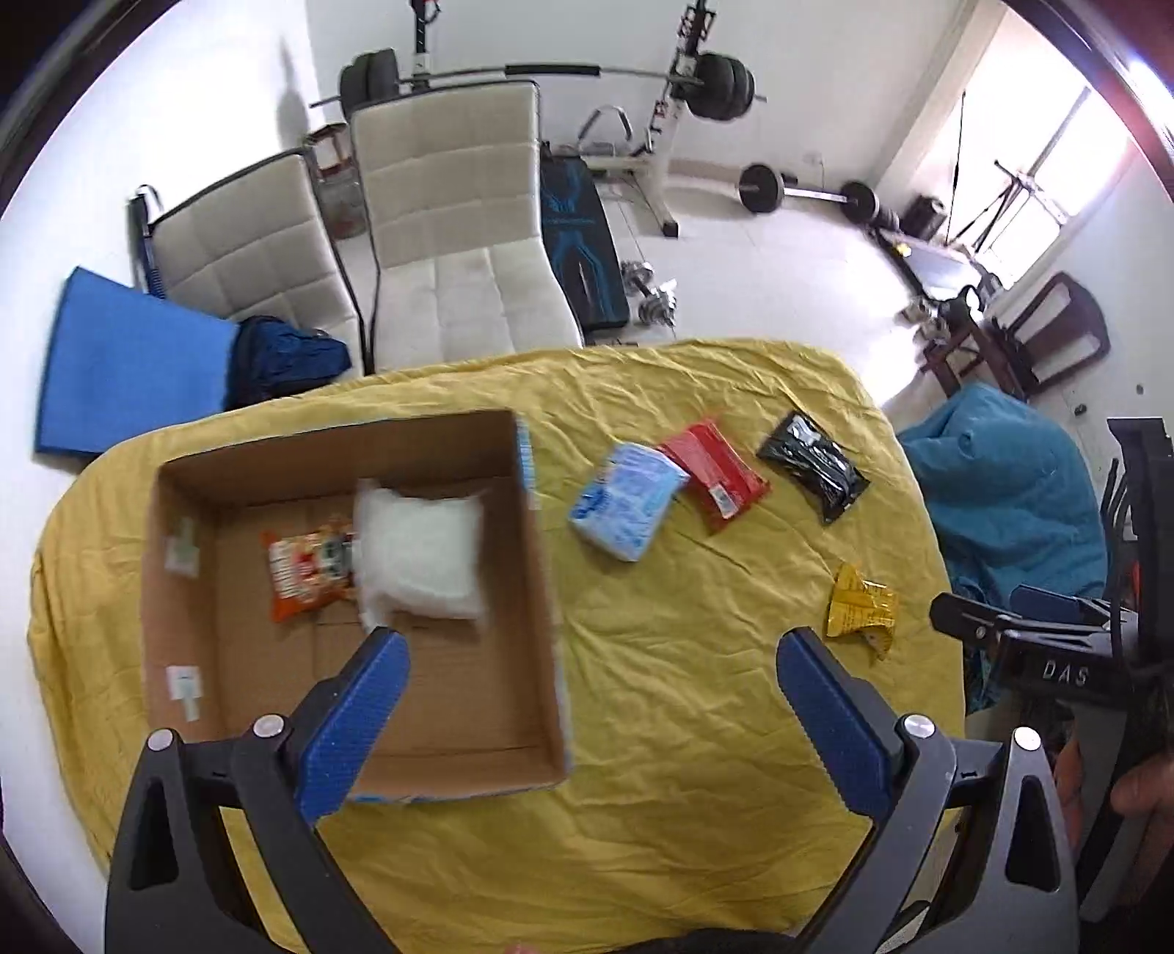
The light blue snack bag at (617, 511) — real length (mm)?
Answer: Around 98mm, longest side.
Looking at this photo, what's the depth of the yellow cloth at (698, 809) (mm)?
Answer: Depth: 313mm.
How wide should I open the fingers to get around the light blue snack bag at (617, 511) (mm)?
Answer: About 68mm.
